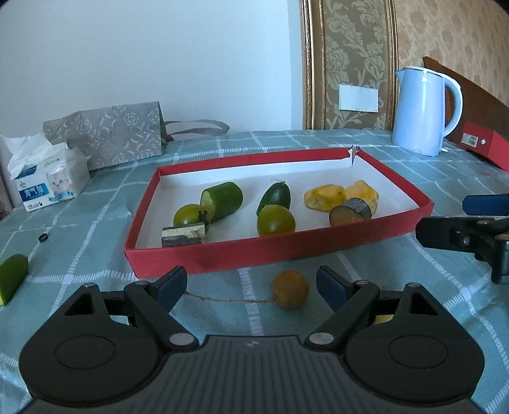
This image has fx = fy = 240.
distance camera to the grey patterned bag: 41.8 cm
the small brown round fruit real width: 2.6 cm
the small brown round fruit distance to camera: 15.3 cm
nearer the camera, the blue kettle or the red tray: the red tray
